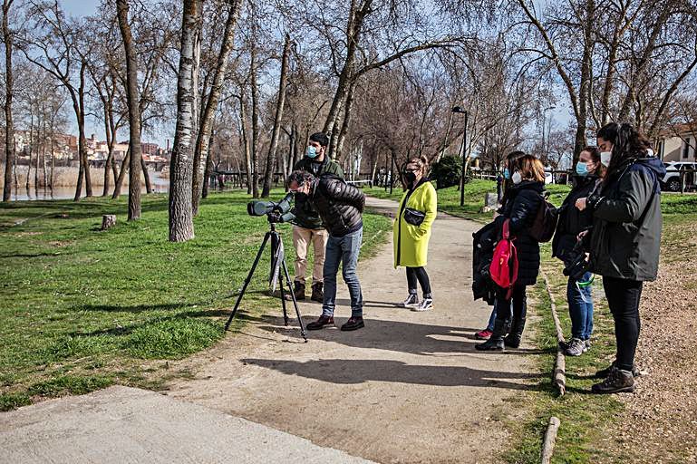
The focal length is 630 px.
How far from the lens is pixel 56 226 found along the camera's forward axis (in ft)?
67.2

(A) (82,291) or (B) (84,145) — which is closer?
(A) (82,291)

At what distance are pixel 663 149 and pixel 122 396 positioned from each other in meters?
84.7

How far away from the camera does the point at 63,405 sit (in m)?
4.49

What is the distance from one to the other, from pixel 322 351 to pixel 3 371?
2.76 m

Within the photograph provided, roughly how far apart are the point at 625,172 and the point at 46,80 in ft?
149

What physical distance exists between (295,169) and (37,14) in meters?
26.9

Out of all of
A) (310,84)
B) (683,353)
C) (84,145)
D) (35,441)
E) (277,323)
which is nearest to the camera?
(35,441)

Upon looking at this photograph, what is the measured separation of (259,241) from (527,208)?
30.7 feet

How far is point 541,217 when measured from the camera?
5.98 metres

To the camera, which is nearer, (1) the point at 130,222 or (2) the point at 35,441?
(2) the point at 35,441

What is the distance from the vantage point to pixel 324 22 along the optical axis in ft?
64.0

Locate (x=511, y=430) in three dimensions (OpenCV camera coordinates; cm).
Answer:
(111, 136, 428)

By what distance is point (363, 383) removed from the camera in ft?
17.1

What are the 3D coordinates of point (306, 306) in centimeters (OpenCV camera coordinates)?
(-53, 95, 798)

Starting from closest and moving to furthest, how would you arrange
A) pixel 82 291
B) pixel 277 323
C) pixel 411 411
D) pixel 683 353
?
1. pixel 411 411
2. pixel 683 353
3. pixel 277 323
4. pixel 82 291

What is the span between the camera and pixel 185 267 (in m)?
11.0

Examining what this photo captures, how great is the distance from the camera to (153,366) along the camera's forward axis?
215 inches

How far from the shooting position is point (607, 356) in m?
6.01

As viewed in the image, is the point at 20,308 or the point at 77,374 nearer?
the point at 77,374

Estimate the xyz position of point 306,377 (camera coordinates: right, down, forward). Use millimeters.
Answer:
(-355, 1240, 5352)

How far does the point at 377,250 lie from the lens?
43.7ft

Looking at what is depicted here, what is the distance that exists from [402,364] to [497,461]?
1.96 metres
